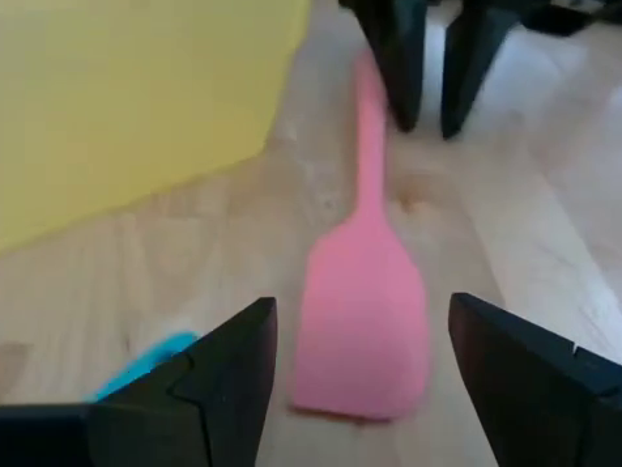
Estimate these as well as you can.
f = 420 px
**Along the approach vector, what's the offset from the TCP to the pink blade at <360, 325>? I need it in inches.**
0.4 inches.

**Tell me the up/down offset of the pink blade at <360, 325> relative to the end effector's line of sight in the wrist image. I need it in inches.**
Down 0.4 inches.

